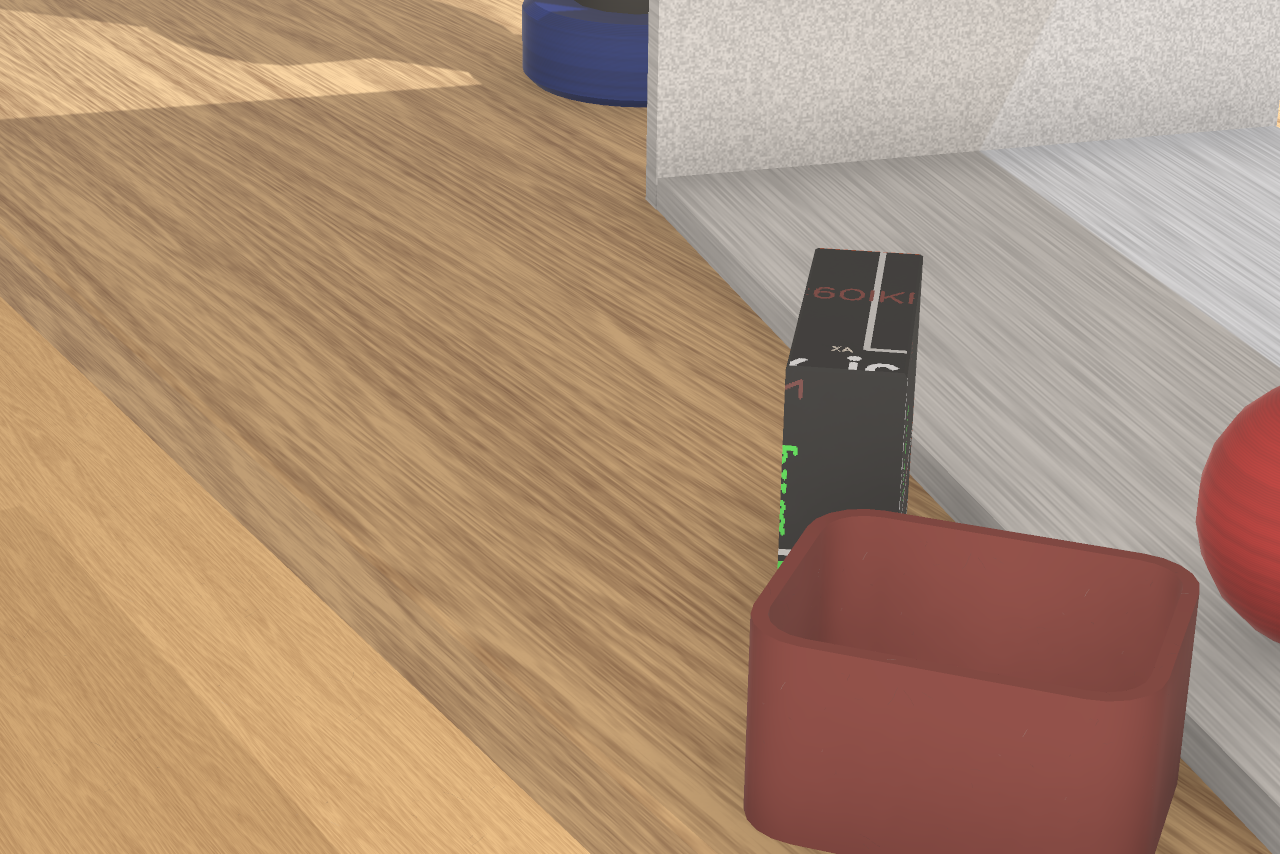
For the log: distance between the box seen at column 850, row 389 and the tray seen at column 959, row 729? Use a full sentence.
Measured point to point, the box seen at column 850, row 389 and the tray seen at column 959, row 729 are 10.6 centimetres apart.

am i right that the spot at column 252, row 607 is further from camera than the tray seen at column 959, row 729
yes

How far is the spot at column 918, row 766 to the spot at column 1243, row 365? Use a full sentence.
Going straight from the spot at column 918, row 766 to the spot at column 1243, row 365 covers 28.8 centimetres.

